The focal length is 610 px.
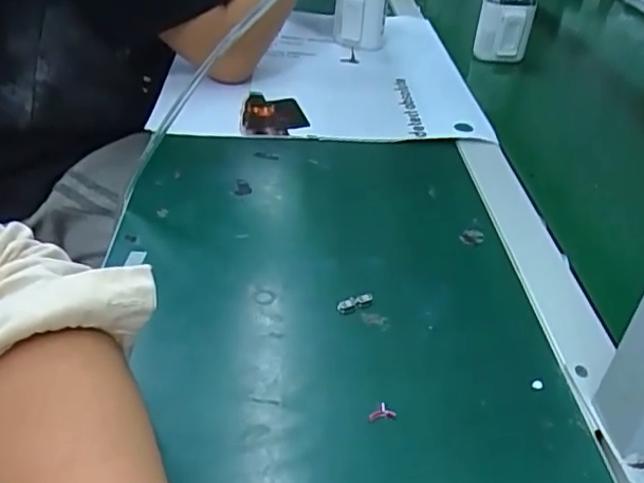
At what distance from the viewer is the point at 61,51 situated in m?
0.71

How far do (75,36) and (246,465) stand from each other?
56.4 cm

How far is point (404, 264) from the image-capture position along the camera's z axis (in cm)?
44.6

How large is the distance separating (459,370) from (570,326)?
0.26m

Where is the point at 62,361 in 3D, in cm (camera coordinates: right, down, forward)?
(-11.4, 5.3, 27.4)

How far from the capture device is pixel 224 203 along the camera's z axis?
49.6 cm

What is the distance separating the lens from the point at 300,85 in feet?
2.52

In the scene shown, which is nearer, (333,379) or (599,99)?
(333,379)

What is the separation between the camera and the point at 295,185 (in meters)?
0.54

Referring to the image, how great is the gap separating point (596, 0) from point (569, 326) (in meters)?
0.97

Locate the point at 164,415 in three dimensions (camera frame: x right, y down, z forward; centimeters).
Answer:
(-8.6, 9.5, 33.7)

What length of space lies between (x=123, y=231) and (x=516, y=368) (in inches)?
11.89

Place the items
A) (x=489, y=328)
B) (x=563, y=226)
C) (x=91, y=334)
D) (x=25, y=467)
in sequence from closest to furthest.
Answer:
(x=25, y=467)
(x=91, y=334)
(x=489, y=328)
(x=563, y=226)

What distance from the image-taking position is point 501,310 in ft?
1.35

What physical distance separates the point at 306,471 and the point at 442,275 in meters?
0.18

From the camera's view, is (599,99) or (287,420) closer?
(287,420)

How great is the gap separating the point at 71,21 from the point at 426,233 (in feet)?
1.52

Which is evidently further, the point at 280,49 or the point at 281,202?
the point at 280,49

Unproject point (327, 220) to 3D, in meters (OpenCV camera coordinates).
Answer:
(0.004, -0.017, 0.493)

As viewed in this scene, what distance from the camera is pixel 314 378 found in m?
0.36

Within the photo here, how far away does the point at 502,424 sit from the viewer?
13.52 inches

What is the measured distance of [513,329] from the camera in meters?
0.40

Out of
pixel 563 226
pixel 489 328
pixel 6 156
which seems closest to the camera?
pixel 489 328
